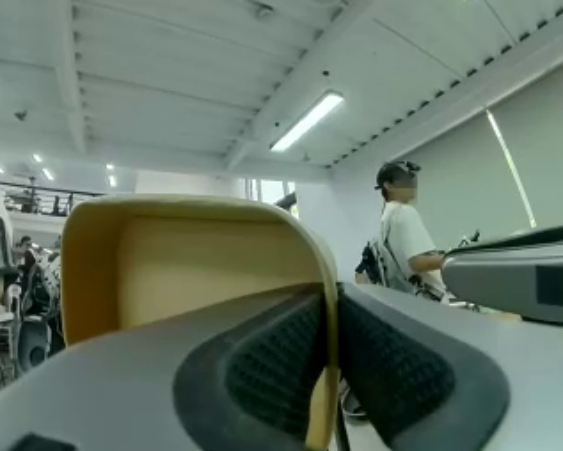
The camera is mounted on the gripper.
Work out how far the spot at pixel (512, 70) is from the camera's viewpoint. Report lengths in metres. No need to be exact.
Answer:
The photo places the spot at pixel (512, 70) at a depth of 2.1 m.
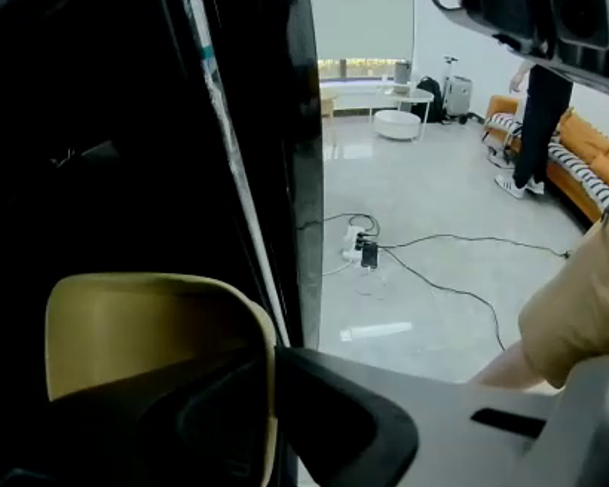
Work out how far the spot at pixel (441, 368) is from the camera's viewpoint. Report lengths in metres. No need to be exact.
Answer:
The photo places the spot at pixel (441, 368) at a depth of 0.9 m.
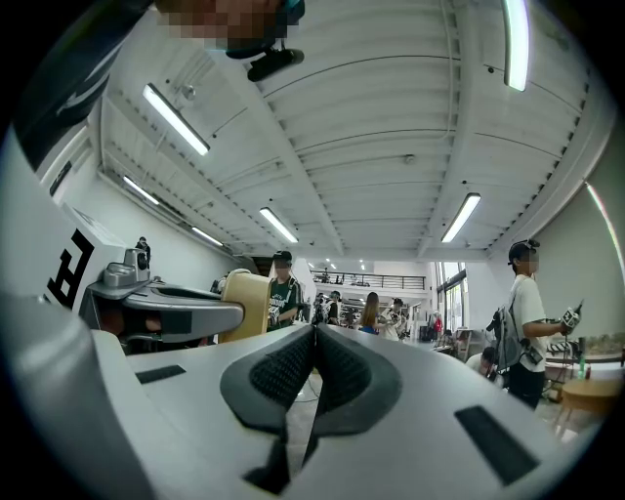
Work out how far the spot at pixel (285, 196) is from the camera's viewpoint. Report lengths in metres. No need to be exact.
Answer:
The photo places the spot at pixel (285, 196) at a depth of 2.8 m.
